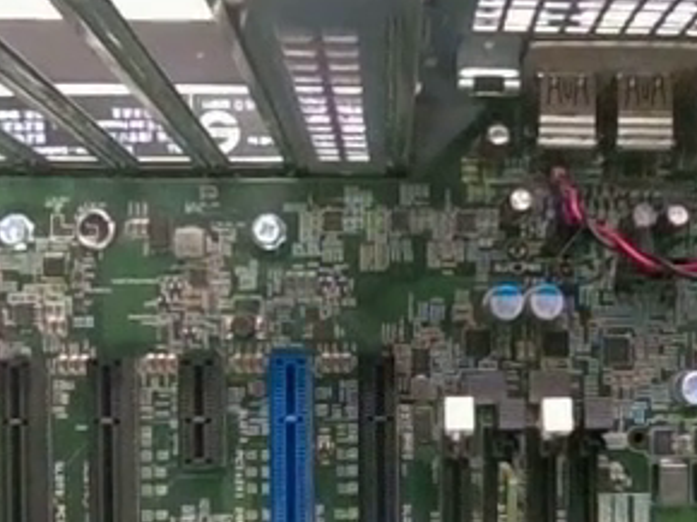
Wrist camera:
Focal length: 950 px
Q: what is distance of point (578, 229) to the camera
(in inches)
A: The camera is 8.4 inches from point (578, 229).
Q: What's the depth of point (462, 441) in this frame? (in inches)
A: It's roughly 8.3 inches from the lens.
Q: Judge whether point (121, 196) lies more than 20 inches away from the camera. Return a boolean.
A: false
Q: Need to know the nearer one: point (352, 6) or point (438, 68).
A: Should be point (352, 6).
Q: Give me the direct distance from point (121, 196) to point (462, 441). (in inches)
A: Approximately 3.9 inches.
